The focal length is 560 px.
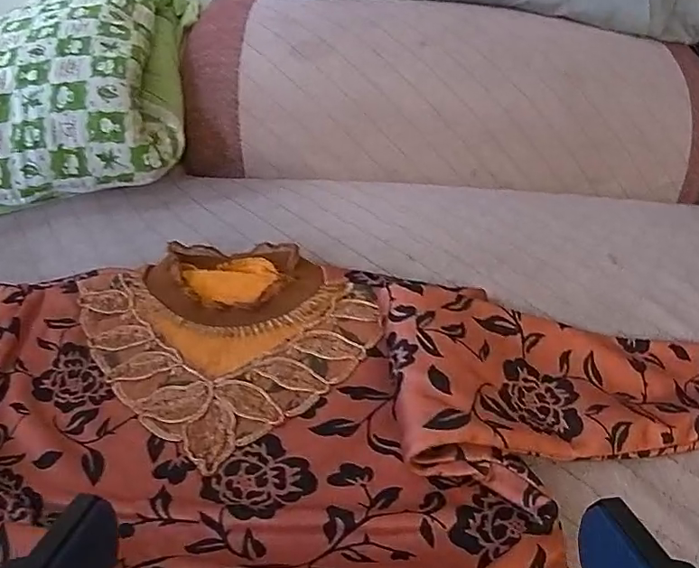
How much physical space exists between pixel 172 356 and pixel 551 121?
0.56 metres

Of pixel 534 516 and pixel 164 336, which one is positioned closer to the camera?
pixel 534 516

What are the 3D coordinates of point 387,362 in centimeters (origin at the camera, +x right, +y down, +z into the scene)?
(2.8, 5.8, 41.0)

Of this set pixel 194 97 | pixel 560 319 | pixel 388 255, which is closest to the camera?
pixel 560 319

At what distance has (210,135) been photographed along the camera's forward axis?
0.69 metres

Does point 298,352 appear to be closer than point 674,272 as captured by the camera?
Yes

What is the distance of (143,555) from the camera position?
0.26 meters

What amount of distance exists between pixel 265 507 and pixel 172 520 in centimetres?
5.4

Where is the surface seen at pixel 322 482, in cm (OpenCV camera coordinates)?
(-1.6, 11.8, 31.9)

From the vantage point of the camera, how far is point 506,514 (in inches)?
11.74

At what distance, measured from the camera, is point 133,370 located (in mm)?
387

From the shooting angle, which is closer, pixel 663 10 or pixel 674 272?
pixel 674 272

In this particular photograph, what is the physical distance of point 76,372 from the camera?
37.8 centimetres

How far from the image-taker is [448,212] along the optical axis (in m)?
0.65

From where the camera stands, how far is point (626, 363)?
1.359 feet

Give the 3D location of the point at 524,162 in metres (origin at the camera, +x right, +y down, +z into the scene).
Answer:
(0.228, -0.161, 0.697)

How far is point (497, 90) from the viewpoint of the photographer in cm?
68.2

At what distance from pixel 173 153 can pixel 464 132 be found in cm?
35.8

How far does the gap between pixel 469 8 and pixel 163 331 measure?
0.61m

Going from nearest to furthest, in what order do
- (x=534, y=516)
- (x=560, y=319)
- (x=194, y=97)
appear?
(x=534, y=516), (x=560, y=319), (x=194, y=97)

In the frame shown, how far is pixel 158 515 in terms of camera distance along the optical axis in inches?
11.31

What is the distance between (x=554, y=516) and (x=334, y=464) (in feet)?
0.45

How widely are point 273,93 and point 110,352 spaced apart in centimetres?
41.0
